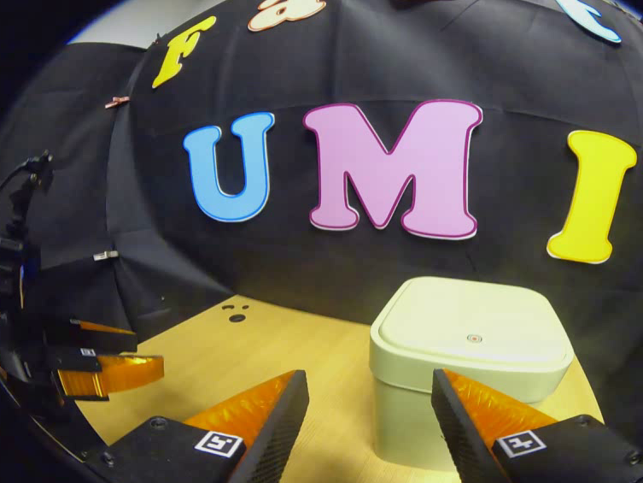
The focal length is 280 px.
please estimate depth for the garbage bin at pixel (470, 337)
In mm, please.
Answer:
Somewhere near 203 mm.
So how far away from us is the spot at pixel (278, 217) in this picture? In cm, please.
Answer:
64.7 cm, roughly.
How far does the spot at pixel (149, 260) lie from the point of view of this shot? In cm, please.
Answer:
It's roughly 85.4 cm from the lens.
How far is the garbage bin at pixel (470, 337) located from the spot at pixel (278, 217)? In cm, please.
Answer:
I'd say 52.6 cm.
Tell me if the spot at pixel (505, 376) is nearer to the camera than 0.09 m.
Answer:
No.
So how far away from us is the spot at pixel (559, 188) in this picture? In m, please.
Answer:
Close to 0.336 m.
